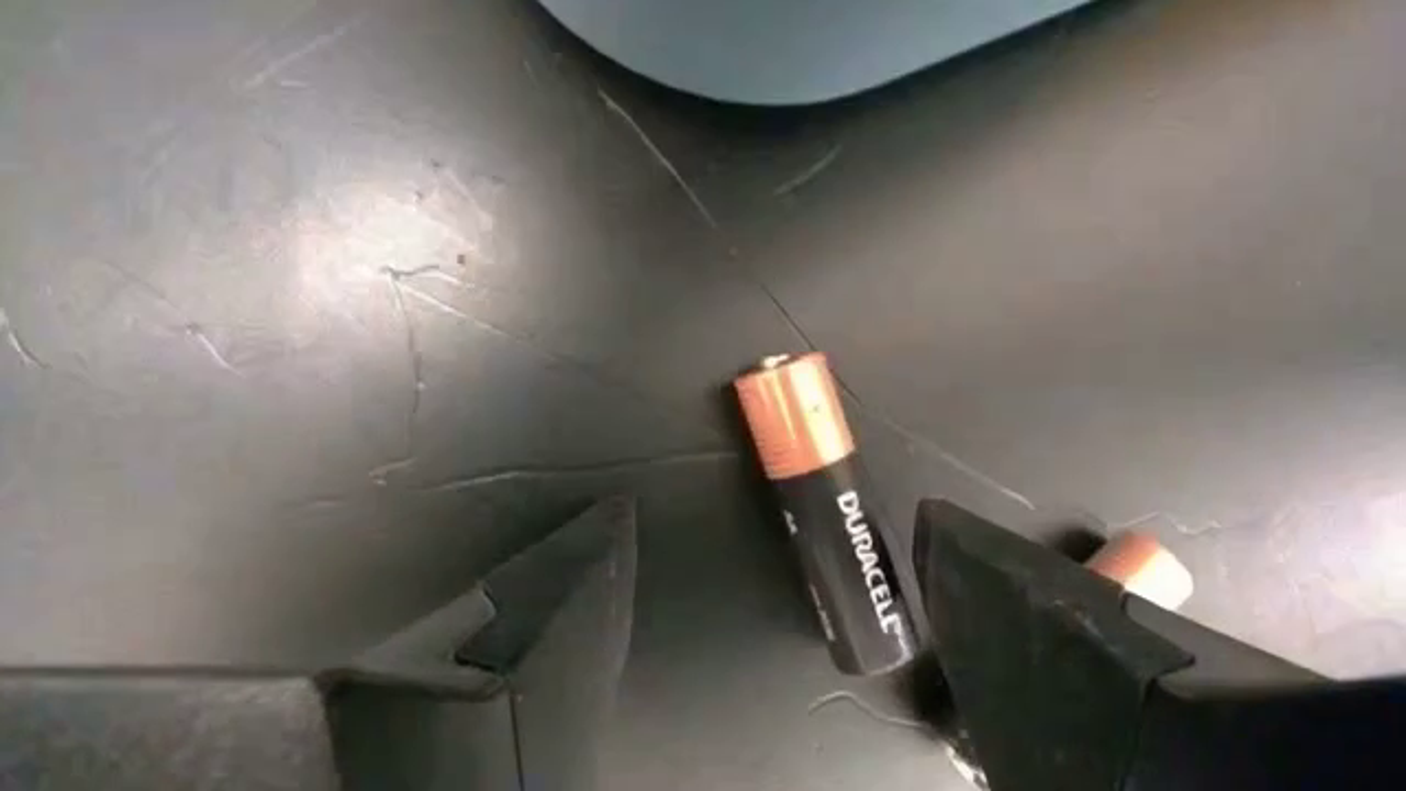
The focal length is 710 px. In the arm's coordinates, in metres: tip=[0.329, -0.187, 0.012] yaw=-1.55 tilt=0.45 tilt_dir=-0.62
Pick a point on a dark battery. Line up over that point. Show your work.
Dark battery: pixel (798, 425)
Where the gripper would land: (768, 523)
Gap right in the picture ≈ 0.003 m
Gap up in the picture ≈ 0.015 m
Picture right, in the arm's axes = (cos(yaw), sin(yaw)) = (cos(-1.55), sin(-1.55)) = (0.021, -1.000)
Picture up, in the arm's axes = (-sin(yaw), cos(yaw)) = (1.000, 0.021)
Move = gap right · picture right + gap up · picture up = 0.003 · (0.021, -1.000) + 0.015 · (1.000, 0.021) = (0.015, -0.003) m
Goal = tip + move = (0.329, -0.187) + (0.015, -0.003) = (0.344, -0.190) m
Length of the move = √(0.015² + (-0.003)²) = 0.015 m
Already lined up (within 0.02 m)? 0.015 < 0.02, so yes
